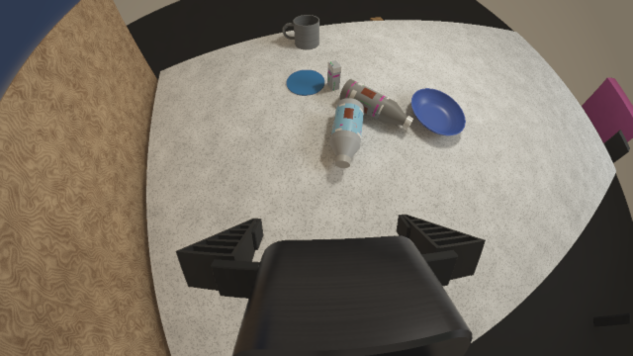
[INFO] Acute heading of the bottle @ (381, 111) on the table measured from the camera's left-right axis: 35°
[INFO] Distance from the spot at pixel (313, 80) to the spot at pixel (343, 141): 24.3 cm
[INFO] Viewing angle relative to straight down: 25°
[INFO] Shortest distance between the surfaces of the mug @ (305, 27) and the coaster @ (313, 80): 10.4 cm
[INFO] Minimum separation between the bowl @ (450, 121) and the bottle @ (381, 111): 1.3 cm
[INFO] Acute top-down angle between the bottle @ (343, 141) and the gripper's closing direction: 79°
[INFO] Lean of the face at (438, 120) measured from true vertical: 90°
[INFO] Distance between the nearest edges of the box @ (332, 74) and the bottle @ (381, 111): 2.8 cm
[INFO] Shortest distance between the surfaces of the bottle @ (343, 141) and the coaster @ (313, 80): 8.7 cm
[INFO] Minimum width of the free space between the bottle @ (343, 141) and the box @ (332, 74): 7.8 cm
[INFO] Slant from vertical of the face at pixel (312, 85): 90°
